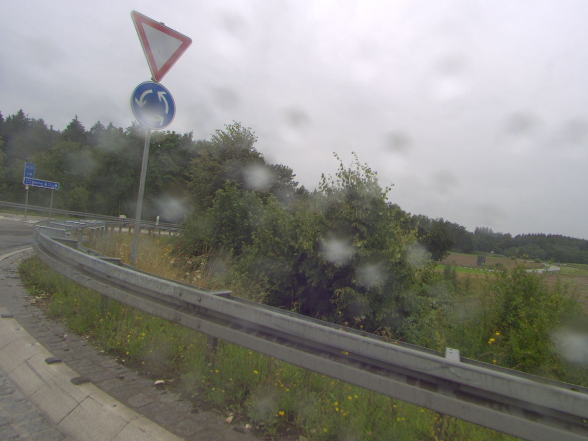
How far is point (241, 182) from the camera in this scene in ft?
63.9

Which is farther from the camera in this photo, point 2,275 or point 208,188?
point 208,188

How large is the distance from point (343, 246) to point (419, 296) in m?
2.56

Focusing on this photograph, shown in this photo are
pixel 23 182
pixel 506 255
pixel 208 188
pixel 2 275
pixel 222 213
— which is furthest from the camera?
pixel 23 182

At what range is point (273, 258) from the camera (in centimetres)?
885

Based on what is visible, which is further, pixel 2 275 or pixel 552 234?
pixel 2 275

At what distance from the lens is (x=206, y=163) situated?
19.7 meters

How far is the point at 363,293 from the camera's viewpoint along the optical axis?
7547 mm

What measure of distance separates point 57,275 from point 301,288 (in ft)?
14.4

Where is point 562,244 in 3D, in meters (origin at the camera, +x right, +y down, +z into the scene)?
(3.63, 0.31, 5.08)

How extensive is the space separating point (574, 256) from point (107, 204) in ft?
157

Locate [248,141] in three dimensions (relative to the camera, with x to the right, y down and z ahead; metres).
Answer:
(-2.16, -3.70, 19.63)

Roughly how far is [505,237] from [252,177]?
1615 cm

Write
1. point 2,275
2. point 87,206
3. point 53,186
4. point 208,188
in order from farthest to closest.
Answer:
point 87,206, point 53,186, point 208,188, point 2,275

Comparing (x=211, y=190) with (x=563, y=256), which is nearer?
(x=563, y=256)

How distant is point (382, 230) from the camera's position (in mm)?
7994

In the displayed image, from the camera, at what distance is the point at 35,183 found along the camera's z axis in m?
27.6

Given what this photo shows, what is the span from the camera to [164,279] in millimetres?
6061

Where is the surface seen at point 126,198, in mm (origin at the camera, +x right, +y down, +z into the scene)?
(-18986, -2432, 46990)

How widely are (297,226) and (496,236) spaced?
14.7 feet

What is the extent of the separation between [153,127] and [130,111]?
32cm

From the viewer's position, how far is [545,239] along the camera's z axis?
5.16 metres

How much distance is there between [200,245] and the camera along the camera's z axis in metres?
14.3
